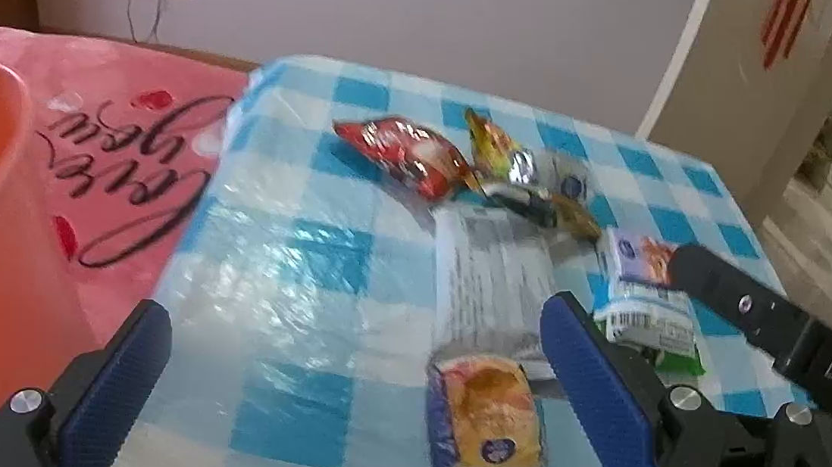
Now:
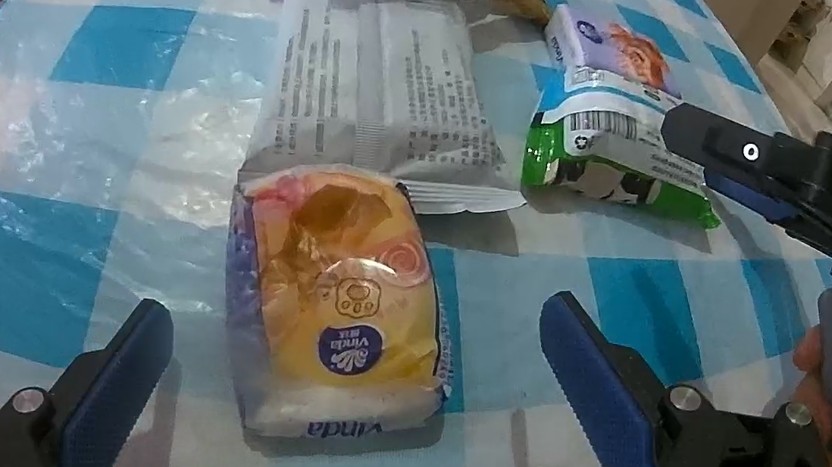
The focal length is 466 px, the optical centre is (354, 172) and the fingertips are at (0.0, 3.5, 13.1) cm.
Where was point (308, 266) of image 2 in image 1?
[474, 409]
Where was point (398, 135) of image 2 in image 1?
[517, 335]
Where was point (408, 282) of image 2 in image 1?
[526, 416]
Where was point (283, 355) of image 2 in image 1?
[464, 455]
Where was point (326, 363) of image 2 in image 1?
[485, 458]
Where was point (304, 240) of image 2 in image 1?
[472, 395]
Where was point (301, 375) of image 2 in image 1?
[473, 464]
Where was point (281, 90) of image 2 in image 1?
[450, 306]
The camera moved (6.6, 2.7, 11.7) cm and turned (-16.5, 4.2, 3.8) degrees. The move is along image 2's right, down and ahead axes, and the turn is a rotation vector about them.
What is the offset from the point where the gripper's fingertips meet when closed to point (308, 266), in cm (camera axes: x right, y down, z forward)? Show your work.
In image 1: (474, 409)
Lens distortion: too large to triangulate
Depth by eye ≈ 12.9 cm
Right of the camera = (x − centre x) × depth ÷ focal length = (308 − 354) × 12.9 ÷ 466 = -1.3 cm
Down from the camera = (y − centre y) × depth ÷ focal length = (266 − 172) × 12.9 ÷ 466 = 2.6 cm
Offset = (right, down, depth) − fingertips = (-1.3, 2.6, 12.9) − (0.0, 3.5, 13.1) = (-1.3, -0.9, -0.2) cm
Between the fingers? yes
